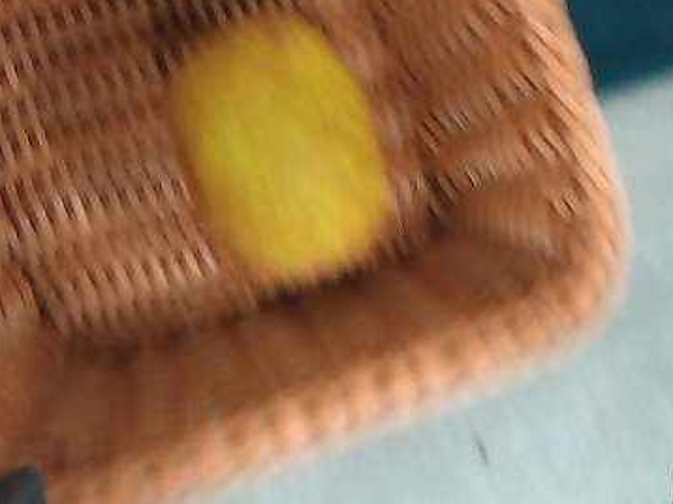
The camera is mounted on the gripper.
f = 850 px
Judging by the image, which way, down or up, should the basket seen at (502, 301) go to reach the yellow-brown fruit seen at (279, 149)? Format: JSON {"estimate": "up"}
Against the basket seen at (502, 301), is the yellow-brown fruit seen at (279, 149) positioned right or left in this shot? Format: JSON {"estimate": "left"}
